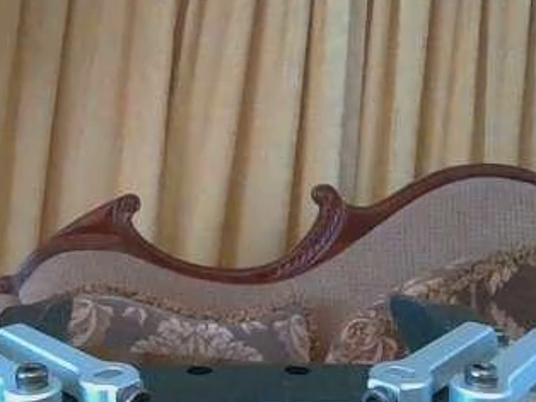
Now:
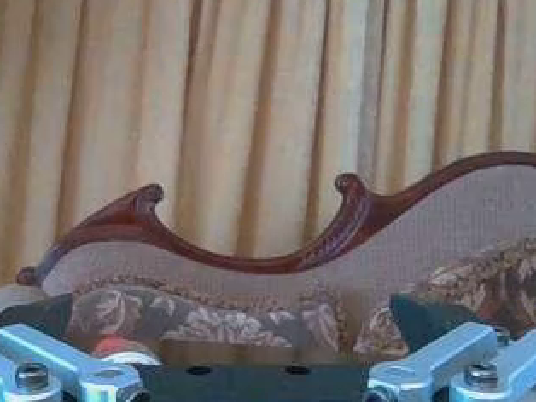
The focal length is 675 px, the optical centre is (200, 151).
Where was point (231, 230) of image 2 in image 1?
[212, 240]
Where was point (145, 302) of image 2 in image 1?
[117, 311]
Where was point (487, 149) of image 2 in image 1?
[467, 161]
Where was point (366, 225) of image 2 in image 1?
[341, 236]
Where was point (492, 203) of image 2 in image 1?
[467, 215]
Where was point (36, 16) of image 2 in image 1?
[21, 27]
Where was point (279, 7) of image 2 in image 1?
[262, 19]
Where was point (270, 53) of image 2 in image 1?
[253, 65]
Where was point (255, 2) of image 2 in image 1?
[238, 14]
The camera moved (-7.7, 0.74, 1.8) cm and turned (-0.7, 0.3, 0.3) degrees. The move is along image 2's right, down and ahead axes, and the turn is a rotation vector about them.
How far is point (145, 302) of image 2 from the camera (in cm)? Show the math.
Match in image 1: (117, 311)
Lens distortion: small
Without the rotation = (117, 311) rotated by (0.7, -0.3, -0.3) degrees = (114, 303)
Disparity in x = 114 - 145 = -31 px
Pixels from centre = 114 - 200 = -86 px
Depth = (focal length × move right - pixels from centre × move ahead) / disparity = (675 × (-7.7) - (-86) × 1.8) / (-31) = (-5197.5 - (-154.8)) / (-31) = -5042.7 / (-31) = 162.7 cm
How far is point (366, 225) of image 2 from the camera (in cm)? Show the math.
Match in image 1: (341, 236)
Lens distortion: small
Without the rotation = (341, 236) rotated by (0.7, -0.3, -0.3) degrees = (338, 227)
Disparity in x = 338 - 366 = -28 px
Pixels from centre = 338 - 200 = 138 px
Depth = (focal length × move right - pixels from centre × move ahead) / disparity = (675 × (-7.7) - 138 × 1.8) / (-28) = (-5197.5 - 248.4) / (-28) = -5445.9 / (-28) = 194.5 cm
